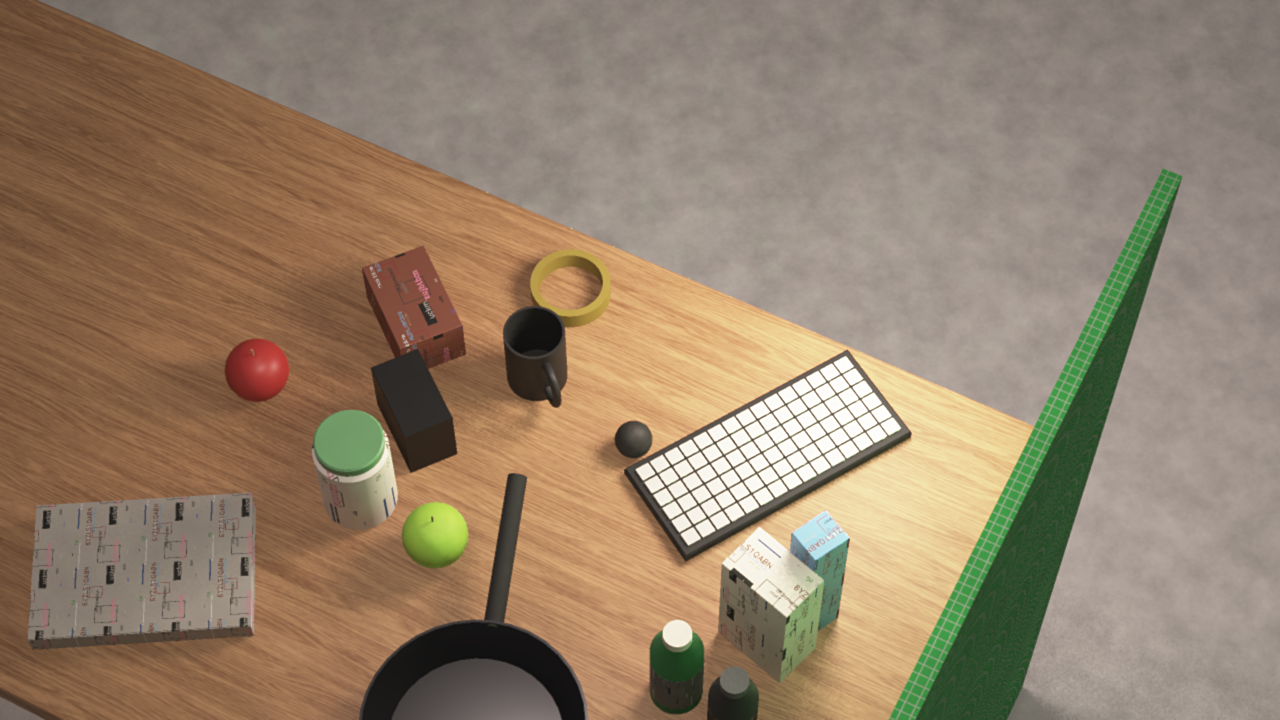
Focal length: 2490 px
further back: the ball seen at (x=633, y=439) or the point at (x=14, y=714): The point at (x=14, y=714)
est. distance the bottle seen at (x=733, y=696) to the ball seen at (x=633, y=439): 0.37 m
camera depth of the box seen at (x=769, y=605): 2.54 m
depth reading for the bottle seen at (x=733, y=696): 2.52 m
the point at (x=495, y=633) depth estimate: 2.66 m
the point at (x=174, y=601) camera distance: 2.69 m
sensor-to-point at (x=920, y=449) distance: 2.81 m
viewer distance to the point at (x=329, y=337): 2.89 m
